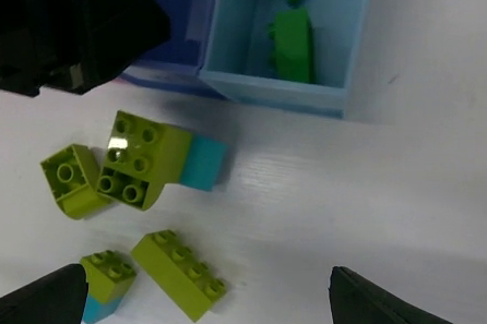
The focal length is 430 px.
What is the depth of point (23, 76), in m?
0.17
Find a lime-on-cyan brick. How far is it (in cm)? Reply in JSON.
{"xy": [107, 283], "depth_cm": 29.1}
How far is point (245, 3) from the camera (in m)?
0.26
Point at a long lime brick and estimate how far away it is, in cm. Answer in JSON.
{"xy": [178, 275], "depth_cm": 27.6}
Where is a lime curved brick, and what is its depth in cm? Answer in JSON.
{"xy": [76, 180], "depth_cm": 30.6}
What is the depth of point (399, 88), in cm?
26.0
